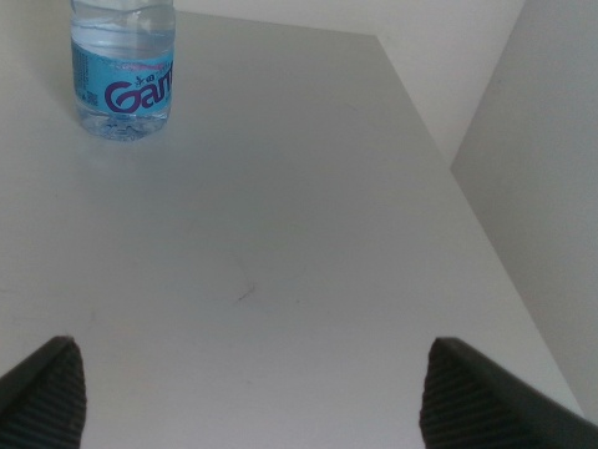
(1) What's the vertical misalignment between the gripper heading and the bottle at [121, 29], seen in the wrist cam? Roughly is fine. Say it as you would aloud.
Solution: Sixty-seven millimetres up
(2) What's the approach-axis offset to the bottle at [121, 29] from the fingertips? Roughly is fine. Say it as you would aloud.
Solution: Two hundred sixty millimetres
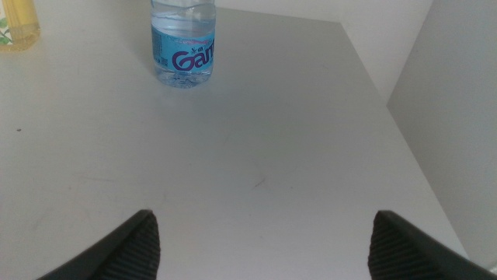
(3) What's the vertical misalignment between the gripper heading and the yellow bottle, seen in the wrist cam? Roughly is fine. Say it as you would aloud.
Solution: Fifty-seven millimetres up
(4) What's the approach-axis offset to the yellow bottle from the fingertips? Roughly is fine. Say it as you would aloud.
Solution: Three hundred twenty-one millimetres
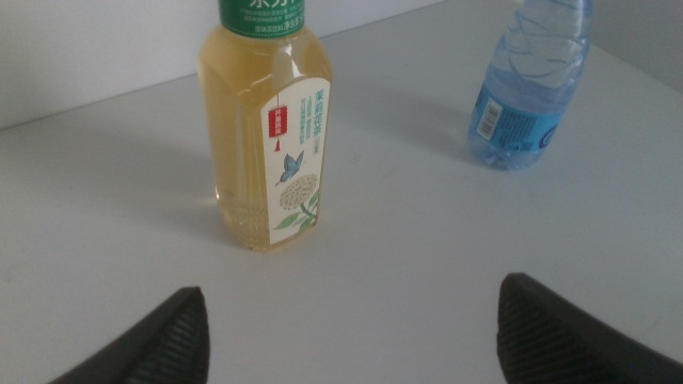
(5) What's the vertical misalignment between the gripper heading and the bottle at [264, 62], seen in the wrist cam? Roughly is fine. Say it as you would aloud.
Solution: Forty-four millimetres up
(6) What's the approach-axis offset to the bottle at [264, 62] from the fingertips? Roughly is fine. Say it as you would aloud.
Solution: One hundred thirty millimetres
